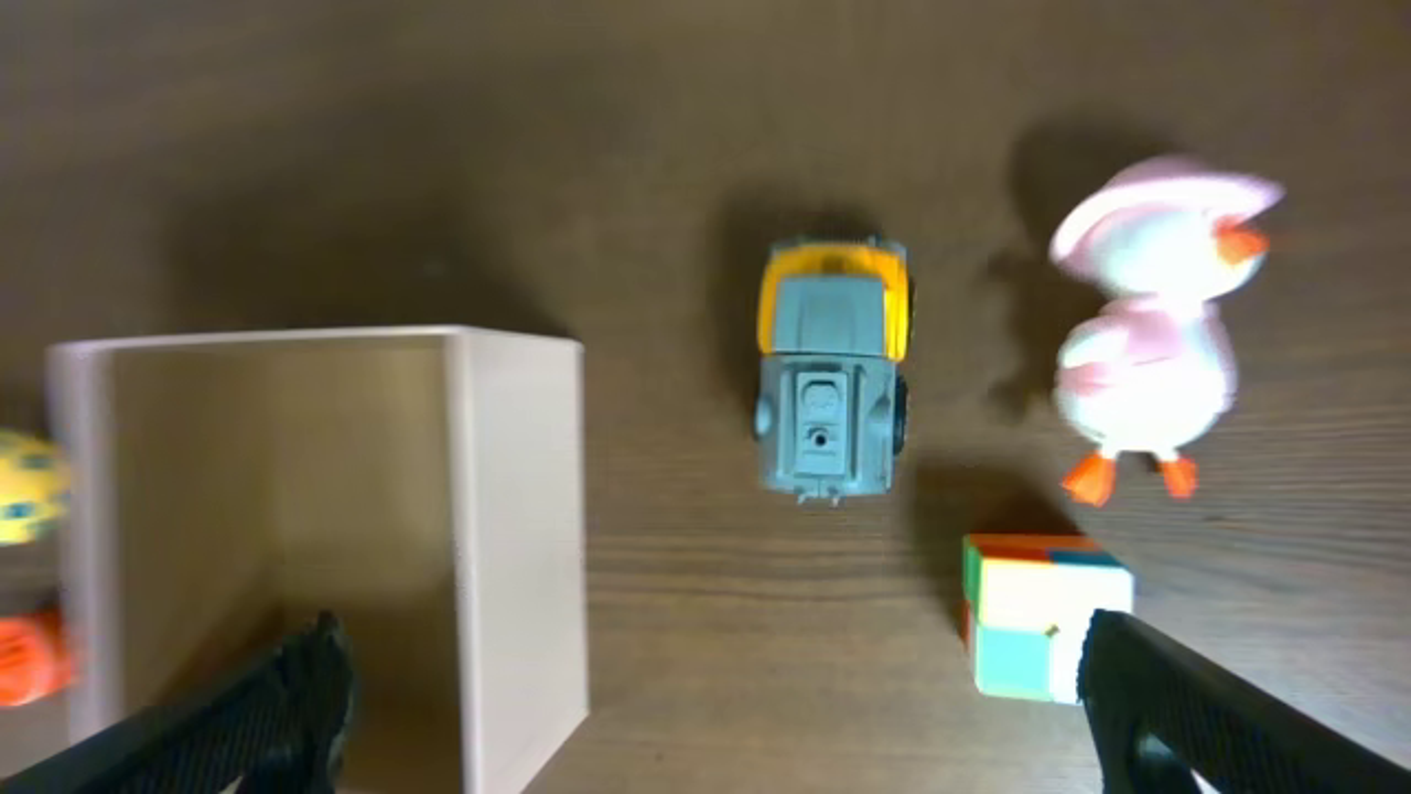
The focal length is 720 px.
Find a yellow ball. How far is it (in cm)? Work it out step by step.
Position in the image: (36, 492)
Edges: (35, 440), (35, 539)
Size in the image = 539 − 440 = 99 px
Actual size ≈ 5.8 cm
Depth = focal length × actual size ÷ size in the image = 720 × 5.8 ÷ 99 = 42.2 cm
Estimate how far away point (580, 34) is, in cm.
34.9
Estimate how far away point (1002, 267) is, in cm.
30.4
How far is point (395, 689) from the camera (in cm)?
37.6
